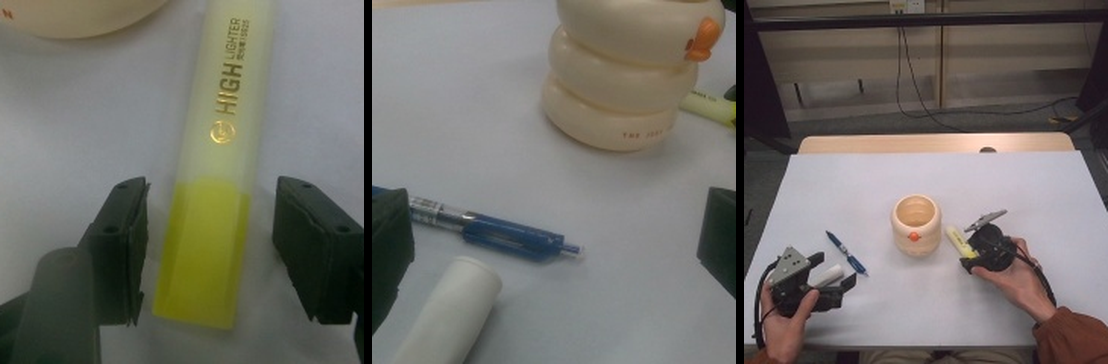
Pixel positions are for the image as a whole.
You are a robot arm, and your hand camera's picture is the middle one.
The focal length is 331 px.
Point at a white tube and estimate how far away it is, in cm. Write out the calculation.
Location: (450, 314)
Edges: (423, 305), (477, 336)
Span in pixels = √((477 − 423)² + (336 − 305)²) = 62 px
Physical span ≈ 2.3 cm
Distance from the camera = focal length × physical span ÷ span in pixels = 331 × 2.3 ÷ 62 = 12.3 cm
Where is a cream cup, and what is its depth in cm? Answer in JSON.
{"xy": [626, 72], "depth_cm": 19.1}
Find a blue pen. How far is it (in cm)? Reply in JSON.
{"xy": [445, 220], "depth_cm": 16.7}
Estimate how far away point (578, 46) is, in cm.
19.9
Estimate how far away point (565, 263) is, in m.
0.17
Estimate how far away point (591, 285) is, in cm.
16.0
